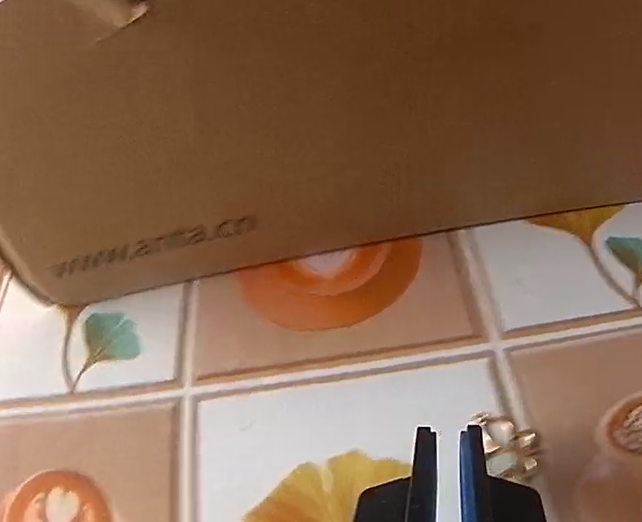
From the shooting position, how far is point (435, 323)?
16.5 cm

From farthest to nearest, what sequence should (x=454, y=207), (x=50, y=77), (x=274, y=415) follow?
(x=454, y=207), (x=274, y=415), (x=50, y=77)

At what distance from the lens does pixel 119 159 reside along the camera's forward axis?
0.492 ft

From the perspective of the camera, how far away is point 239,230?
0.18 meters

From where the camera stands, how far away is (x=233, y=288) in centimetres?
18.8

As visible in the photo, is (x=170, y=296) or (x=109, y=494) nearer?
(x=109, y=494)

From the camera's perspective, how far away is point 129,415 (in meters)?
0.16

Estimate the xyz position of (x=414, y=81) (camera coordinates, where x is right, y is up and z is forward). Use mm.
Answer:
(24, 51, 142)

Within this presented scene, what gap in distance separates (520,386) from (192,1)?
138 mm

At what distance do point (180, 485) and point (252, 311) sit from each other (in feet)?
0.21

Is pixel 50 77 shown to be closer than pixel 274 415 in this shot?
Yes

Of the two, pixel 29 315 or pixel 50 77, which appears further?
pixel 29 315

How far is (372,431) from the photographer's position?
5.66 inches

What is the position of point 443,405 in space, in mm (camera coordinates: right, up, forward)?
(34, -41, 145)

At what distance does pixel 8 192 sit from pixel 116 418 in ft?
0.26

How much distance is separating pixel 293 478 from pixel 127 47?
12.2 centimetres

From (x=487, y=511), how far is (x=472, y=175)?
118 millimetres

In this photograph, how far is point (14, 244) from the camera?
167mm

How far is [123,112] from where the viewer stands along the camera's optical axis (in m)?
0.14

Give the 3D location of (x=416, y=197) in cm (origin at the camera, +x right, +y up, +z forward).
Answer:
(3.1, 2.2, 17.6)

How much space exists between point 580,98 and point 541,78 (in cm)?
1.8

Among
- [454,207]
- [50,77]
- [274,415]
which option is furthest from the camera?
[454,207]

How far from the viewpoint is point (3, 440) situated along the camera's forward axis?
0.16 m
